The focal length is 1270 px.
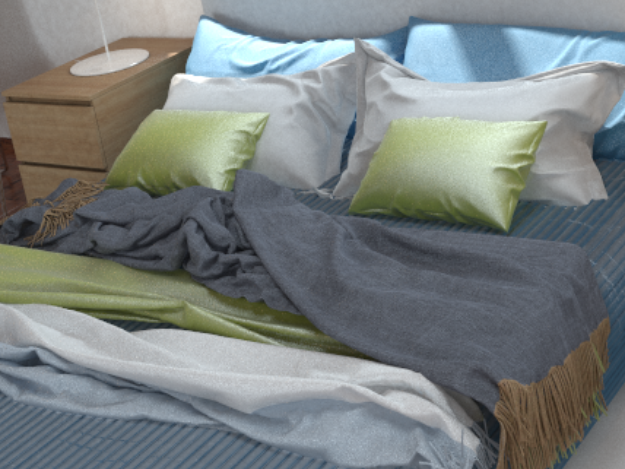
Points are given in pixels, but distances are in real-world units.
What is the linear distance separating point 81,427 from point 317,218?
74 cm

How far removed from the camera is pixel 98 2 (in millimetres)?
4855

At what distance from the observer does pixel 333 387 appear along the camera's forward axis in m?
2.41

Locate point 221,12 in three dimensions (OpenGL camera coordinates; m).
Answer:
(-0.33, 0.78, -4.46)

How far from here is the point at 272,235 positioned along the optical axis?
3.01 m

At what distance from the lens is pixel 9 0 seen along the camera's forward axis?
5.15 meters

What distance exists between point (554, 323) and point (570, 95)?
3.12 feet

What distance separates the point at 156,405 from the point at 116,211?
0.84m

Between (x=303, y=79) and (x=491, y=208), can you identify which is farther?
(x=303, y=79)

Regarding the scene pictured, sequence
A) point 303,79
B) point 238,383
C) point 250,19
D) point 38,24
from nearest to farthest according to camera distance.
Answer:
1. point 238,383
2. point 303,79
3. point 250,19
4. point 38,24

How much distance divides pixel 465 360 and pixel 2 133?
3578mm

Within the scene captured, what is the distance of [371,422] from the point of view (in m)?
2.39

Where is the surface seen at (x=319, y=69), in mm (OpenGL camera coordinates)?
(18, 487, -3772)

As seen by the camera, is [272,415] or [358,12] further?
[358,12]

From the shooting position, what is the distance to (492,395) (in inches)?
91.7

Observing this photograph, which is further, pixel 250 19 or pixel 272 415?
pixel 250 19

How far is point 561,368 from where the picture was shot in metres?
2.49

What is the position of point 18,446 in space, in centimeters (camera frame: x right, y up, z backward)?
(-58, -41, -267)

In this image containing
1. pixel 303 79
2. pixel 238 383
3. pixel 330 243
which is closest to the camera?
pixel 238 383

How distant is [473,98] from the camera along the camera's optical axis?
3354mm

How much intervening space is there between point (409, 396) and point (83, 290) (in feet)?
3.44

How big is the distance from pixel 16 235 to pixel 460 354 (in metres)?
1.63

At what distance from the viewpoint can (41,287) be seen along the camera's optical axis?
318 cm
